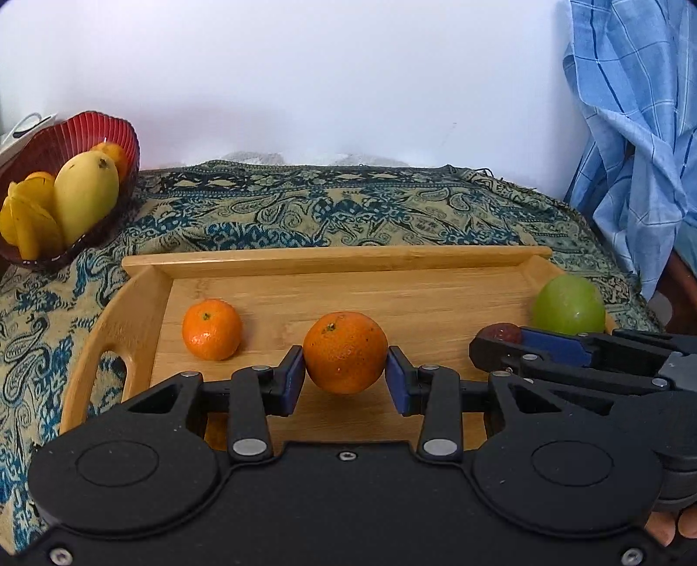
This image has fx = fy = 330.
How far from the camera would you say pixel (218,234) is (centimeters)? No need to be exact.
26 cm
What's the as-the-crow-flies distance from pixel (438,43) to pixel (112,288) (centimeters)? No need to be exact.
52 cm
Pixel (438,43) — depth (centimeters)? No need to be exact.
39 cm
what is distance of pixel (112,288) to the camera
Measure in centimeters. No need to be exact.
21 cm
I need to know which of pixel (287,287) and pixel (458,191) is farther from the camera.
pixel (458,191)
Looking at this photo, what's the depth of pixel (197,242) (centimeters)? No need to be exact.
25 cm
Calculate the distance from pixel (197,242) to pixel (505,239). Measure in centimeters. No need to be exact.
31 cm
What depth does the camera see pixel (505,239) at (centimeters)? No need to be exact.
33 cm
